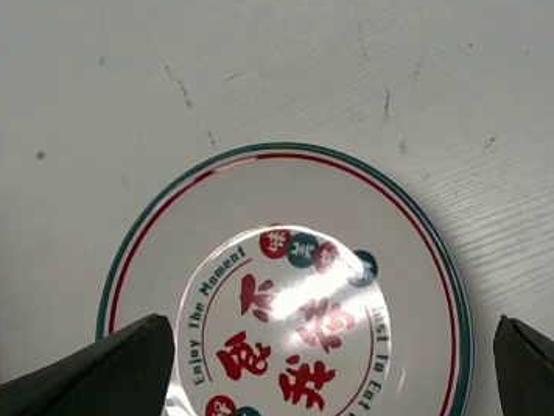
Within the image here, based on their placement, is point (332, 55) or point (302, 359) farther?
point (332, 55)

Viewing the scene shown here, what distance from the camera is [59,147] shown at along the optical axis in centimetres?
41.9

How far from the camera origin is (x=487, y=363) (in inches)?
11.12

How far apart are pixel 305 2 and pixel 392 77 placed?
0.07m

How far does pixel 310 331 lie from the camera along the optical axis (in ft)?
1.00

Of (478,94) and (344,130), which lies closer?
(478,94)

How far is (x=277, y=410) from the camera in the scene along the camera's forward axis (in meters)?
0.31

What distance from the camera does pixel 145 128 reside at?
394 mm

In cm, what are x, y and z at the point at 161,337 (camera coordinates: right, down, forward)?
(-2.7, 3.1, 14.8)

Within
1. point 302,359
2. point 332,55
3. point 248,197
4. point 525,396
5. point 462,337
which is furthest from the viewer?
point 332,55

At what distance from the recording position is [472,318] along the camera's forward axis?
0.948ft

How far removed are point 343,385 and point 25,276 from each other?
0.23m

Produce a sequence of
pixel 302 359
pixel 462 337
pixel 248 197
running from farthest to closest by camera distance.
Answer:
pixel 248 197, pixel 302 359, pixel 462 337

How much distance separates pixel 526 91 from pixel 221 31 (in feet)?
0.60

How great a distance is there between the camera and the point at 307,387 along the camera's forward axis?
30.1cm

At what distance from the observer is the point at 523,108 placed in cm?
29.8

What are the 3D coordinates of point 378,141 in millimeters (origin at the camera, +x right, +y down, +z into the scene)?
(55, -36, 328)

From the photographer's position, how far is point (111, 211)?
0.39m

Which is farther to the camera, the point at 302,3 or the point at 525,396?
the point at 302,3

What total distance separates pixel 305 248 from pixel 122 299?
0.348 feet

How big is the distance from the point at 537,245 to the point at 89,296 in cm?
26.6

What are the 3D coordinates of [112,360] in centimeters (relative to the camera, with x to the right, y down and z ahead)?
(-3.1, 2.9, 11.8)

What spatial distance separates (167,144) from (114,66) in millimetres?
69
